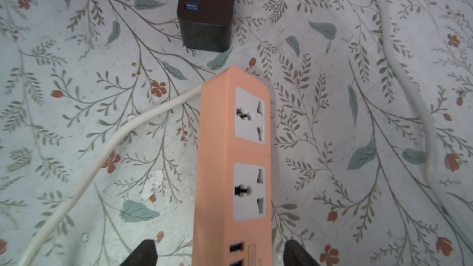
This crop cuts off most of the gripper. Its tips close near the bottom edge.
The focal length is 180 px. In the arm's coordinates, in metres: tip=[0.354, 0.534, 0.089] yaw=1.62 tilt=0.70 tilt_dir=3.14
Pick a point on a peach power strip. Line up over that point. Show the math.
Peach power strip: at (231, 173)
Where the gripper would land: (219, 245)
Gap right in the image ≈ 0.007 m
Gap up in the image ≈ 0.041 m
Image right, in the arm's axes = (cos(yaw), sin(yaw)) = (cos(1.62), sin(1.62)) = (-0.049, 0.999)
Image up, in the arm's axes = (-sin(yaw), cos(yaw)) = (-0.999, -0.049)
Move = gap right × image right + gap up × image up = 0.007 × (-0.049, 0.999) + 0.041 × (-0.999, -0.049) = (-0.041, 0.005) m
New position = tip + move = (0.354, 0.534) + (-0.041, 0.005) = (0.313, 0.539) m
Length of the move = √((-0.041)² + 0.005²) = 0.041 m
Lined up before moving (within 0.02 m)? 0.041 ≥ 0.02, so no
